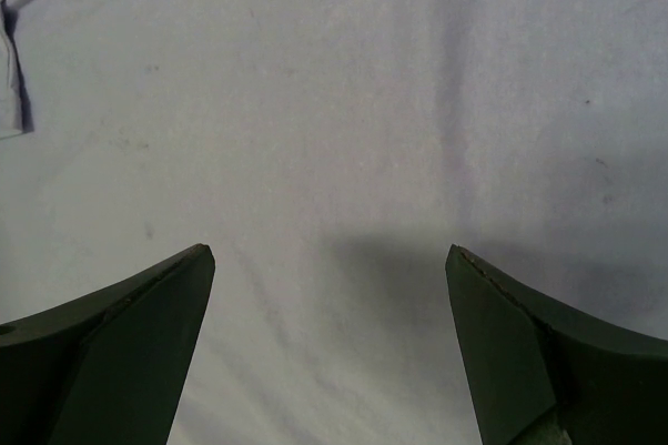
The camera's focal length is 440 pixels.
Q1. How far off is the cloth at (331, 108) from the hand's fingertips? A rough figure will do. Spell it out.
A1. Eight centimetres

